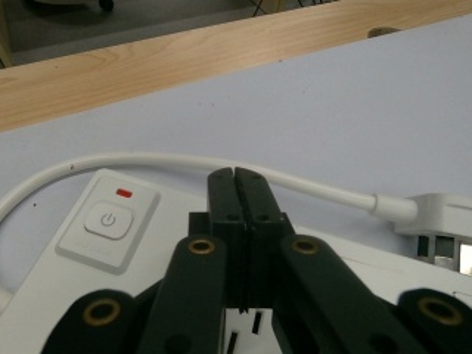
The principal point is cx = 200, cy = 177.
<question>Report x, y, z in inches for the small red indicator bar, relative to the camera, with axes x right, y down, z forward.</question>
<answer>(-1.2, 0.3, 5.3)</answer>
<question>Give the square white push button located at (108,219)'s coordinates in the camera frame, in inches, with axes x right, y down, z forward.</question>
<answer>(-1.4, 0.7, 5.0)</answer>
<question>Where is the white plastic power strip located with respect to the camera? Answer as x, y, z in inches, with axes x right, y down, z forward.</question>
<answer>(-1.6, 1.2, 4.6)</answer>
